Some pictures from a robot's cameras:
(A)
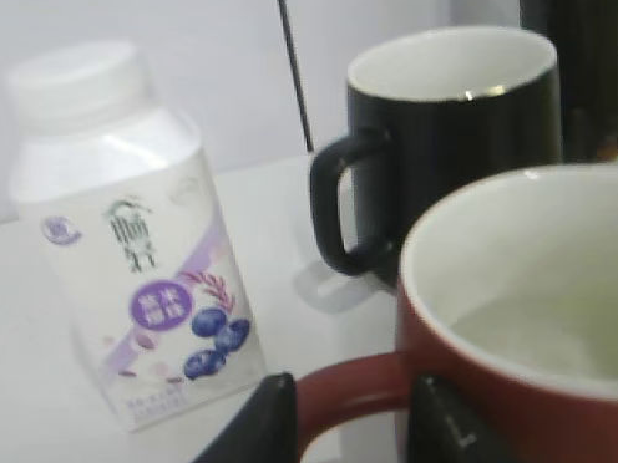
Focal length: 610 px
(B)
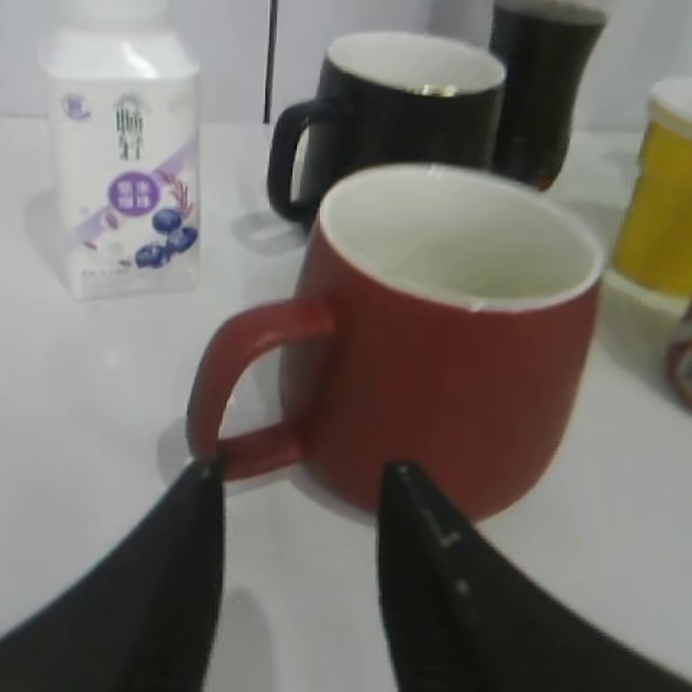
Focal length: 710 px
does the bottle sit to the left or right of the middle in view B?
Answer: Left.
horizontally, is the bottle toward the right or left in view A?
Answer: Left.
